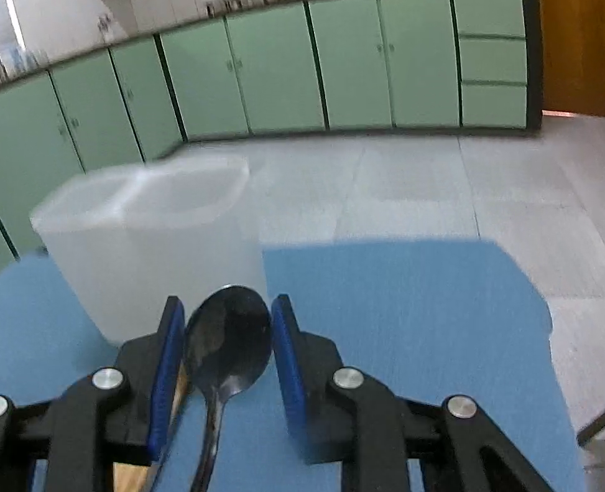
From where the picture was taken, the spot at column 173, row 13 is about two hundred twenty-five centimetres away.
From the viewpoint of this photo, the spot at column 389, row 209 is one hundred thirty-six centimetres away.
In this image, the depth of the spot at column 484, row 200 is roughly one hundred thirty-one centimetres.
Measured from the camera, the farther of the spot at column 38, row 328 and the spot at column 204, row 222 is the spot at column 38, row 328.
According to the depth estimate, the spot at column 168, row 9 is two hundred twenty-four centimetres from the camera.
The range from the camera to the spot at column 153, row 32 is one hundred eighty-six centimetres.
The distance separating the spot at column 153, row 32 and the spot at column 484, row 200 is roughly one hundred ninety-six centimetres.
